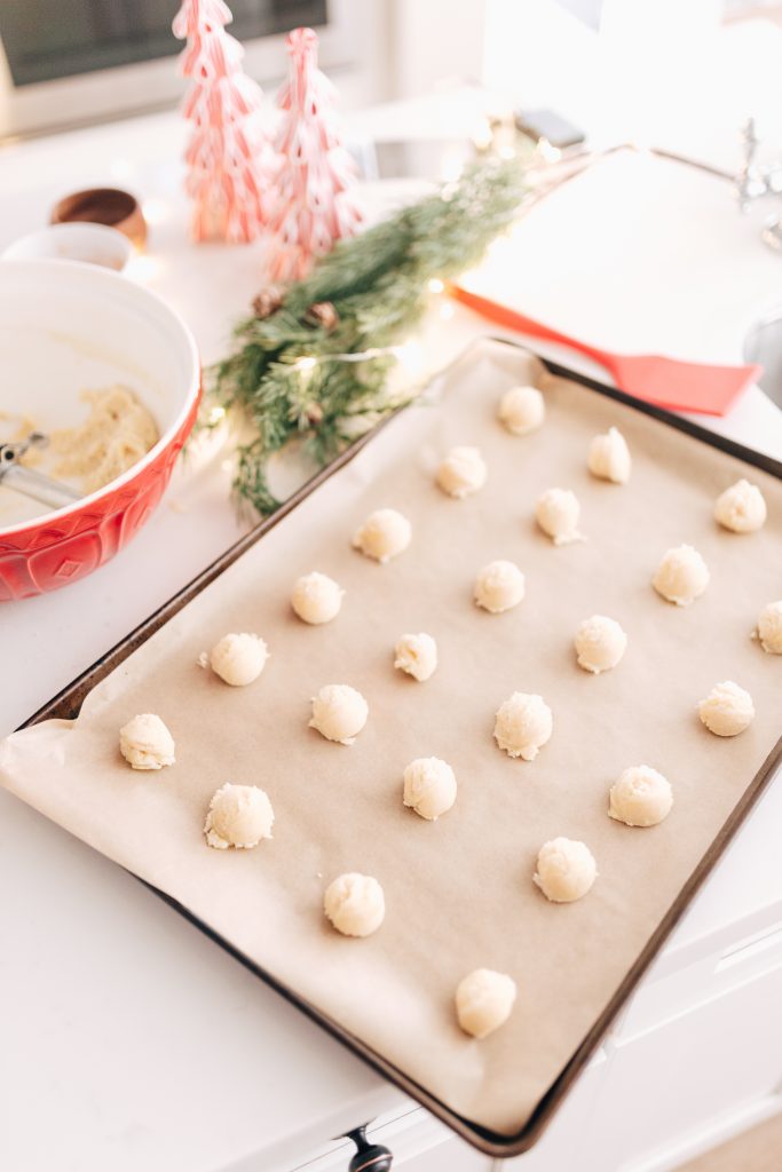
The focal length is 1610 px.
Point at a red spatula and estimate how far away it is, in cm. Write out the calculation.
Pixel: (636, 367)
Opposite edges: (448, 290), (734, 400)
Span in the image = √((734 − 448)² + (400 − 290)²) = 306 px
Actual span ≈ 25.8 cm
Depth = focal length × actual span / span in the image = 1610 × 25.8 / 306 = 135.7 cm
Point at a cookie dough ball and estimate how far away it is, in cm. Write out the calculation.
Pixel: (484, 1002)
Opposite edges: (468, 1032), (498, 973)
Span in the image = √((498 − 468)² + (1032 − 973)²) = 66 px
Actual span ≈ 4.2 cm
Depth = focal length × actual span / span in the image = 1610 × 4.2 / 66 = 102.5 cm
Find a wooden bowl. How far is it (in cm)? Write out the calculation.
Pixel: (103, 211)
Opposite edges: (55, 204), (145, 221)
Span in the image = √((145 − 55)² + (221 − 204)²) = 92 px
Actual span ≈ 8.6 cm
Depth = focal length × actual span / span in the image = 1610 × 8.6 / 92 = 150.5 cm
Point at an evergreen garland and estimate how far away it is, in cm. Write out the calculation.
Pixel: (352, 323)
Opposite edges: (236, 488), (503, 160)
Span in the image = √((503 − 236)² + (488 − 160)²) = 423 px
Actual span ≈ 36.1 cm
Depth = focal length × actual span / span in the image = 1610 × 36.1 / 423 = 137.4 cm
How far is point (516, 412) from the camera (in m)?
1.313
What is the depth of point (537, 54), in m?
1.861
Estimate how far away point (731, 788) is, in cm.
109.8
